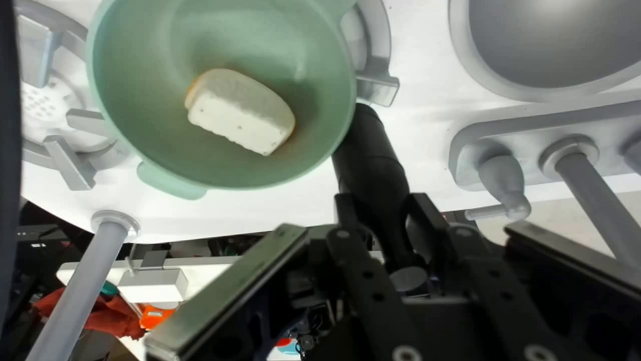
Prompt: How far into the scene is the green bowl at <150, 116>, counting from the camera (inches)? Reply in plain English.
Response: The green bowl at <150, 116> lies at roughly 7.5 in from the camera.

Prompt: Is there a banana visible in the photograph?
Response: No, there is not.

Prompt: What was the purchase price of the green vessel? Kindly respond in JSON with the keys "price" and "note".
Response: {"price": null, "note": "The purchase price cannot be determined from the photograph."}

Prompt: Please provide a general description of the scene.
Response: A pale green pan or bowl holding a whitish block sits on a white surface that resembles a toy kitchen, with grey burner-like shapes and a grey basin nearby. A black gripper extends into view from the bottom and is positioned at the dark handle of the green vessel. Beneath the white surface, grey legs and assorted cluttered items are visible.

